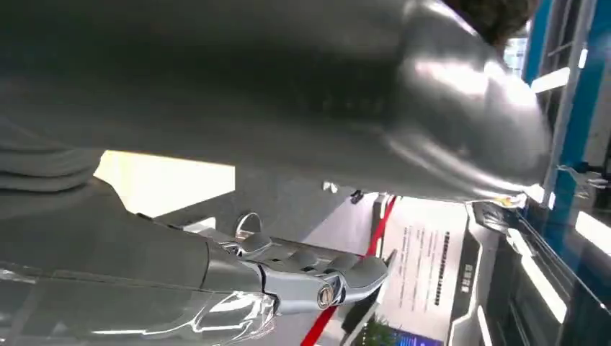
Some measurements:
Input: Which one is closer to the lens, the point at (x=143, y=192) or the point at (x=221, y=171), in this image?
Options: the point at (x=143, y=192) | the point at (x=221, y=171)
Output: the point at (x=143, y=192)
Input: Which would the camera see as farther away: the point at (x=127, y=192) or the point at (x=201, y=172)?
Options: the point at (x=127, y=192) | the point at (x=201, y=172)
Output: the point at (x=201, y=172)
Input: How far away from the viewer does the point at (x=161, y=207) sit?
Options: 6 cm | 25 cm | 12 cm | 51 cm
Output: 51 cm
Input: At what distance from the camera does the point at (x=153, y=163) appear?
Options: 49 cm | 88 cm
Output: 49 cm
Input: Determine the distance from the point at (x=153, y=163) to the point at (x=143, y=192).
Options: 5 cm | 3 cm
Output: 5 cm
